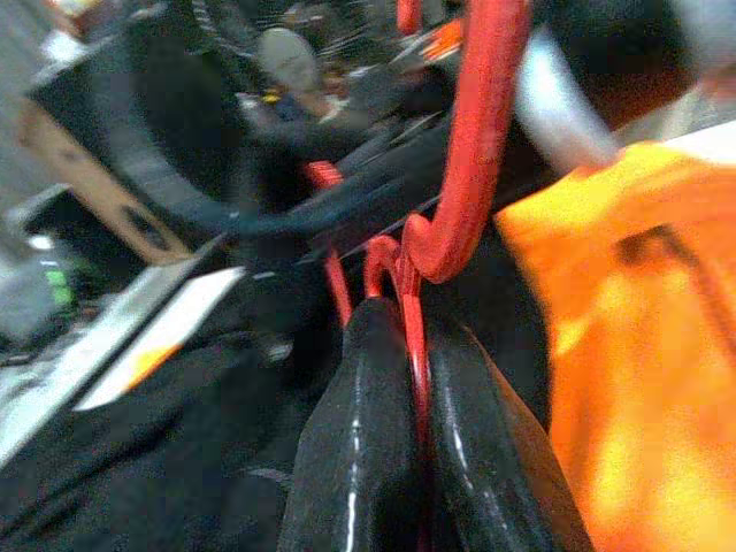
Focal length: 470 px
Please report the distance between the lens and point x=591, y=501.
It's 12.1 cm away.

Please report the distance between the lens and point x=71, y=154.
It's 79.8 cm away.

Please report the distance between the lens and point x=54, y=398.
It's 71.8 cm away.

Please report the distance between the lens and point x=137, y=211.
It's 83.4 cm away.

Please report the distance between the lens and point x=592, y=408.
It's 13.9 cm away.

